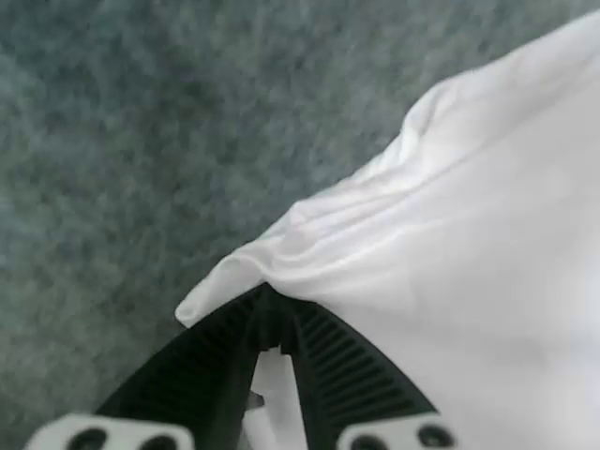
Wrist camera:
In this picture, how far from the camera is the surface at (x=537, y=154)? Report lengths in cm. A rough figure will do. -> 11 cm
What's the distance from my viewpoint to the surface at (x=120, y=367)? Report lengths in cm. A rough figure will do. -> 13 cm
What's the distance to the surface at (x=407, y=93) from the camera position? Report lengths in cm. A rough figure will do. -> 10 cm
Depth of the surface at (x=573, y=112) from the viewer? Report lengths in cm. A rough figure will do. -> 11 cm
